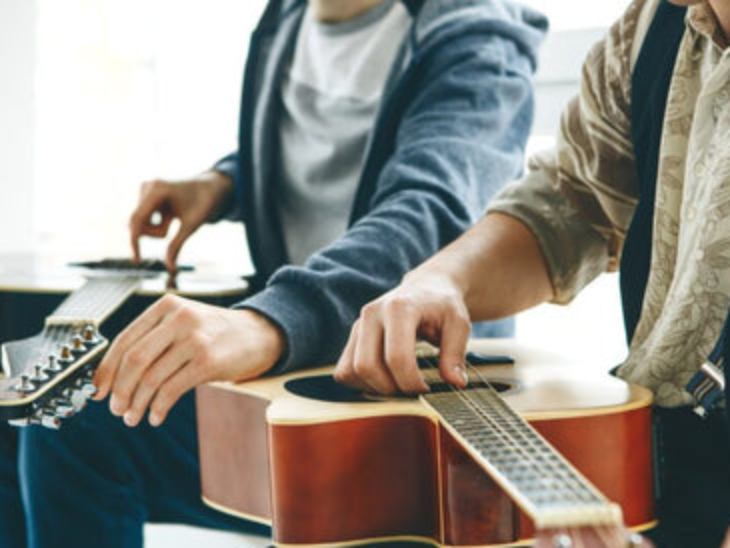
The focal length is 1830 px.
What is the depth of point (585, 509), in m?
1.40
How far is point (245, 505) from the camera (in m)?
2.00
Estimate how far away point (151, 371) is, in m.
1.93
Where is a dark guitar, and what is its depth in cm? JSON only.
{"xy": [67, 327], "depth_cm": 213.0}
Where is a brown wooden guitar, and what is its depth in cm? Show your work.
Position in the image: (421, 453)
Edge pixels: (201, 465), (649, 437)
Size in pixels = sqrt((649 - 201)^2 + (465 - 437)^2) = 449 px
Physical size: about 44.1 cm
Distance from the camera = focal length * physical size / size in pixels = 1830 * 44.1 / 449 = 179.7 cm
